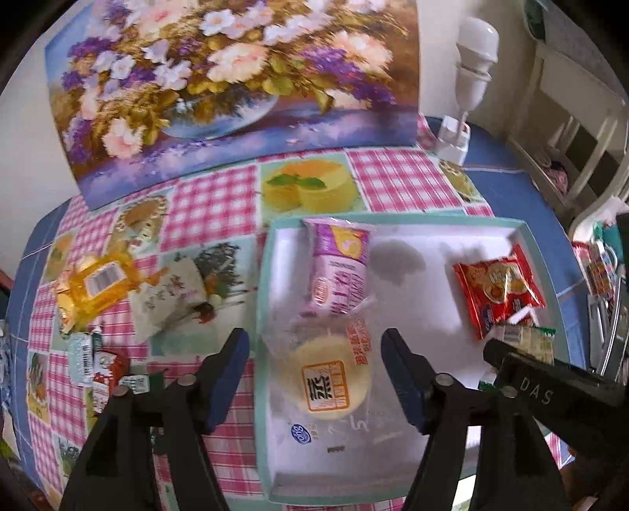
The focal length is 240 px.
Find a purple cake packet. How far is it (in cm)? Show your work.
Position in the image: (340, 267)
Edge pixels: (312, 267), (366, 268)
Size in the image = √((366 - 312)² + (268 - 267)²) = 54 px
True size ≈ 4.1 cm
Depth = focal length × true size / size in the image = 240 × 4.1 / 54 = 18.2 cm
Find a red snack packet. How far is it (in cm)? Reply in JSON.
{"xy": [497, 286], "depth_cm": 16.1}
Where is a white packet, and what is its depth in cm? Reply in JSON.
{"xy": [169, 298], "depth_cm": 19.0}
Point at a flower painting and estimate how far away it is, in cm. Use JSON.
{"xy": [236, 78], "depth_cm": 21.8}
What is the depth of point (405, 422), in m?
0.148
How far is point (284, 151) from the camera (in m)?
0.301
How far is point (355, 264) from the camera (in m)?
0.176
